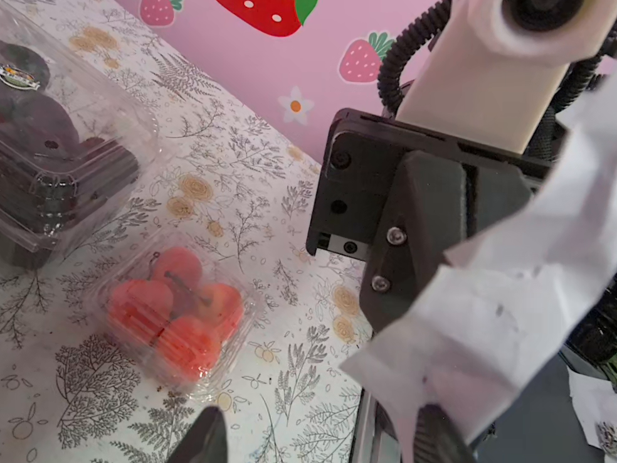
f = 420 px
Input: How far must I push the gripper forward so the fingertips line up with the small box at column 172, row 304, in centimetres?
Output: 15.1
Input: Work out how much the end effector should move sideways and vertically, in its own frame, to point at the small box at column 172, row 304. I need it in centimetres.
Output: left 10.2; down 10.5
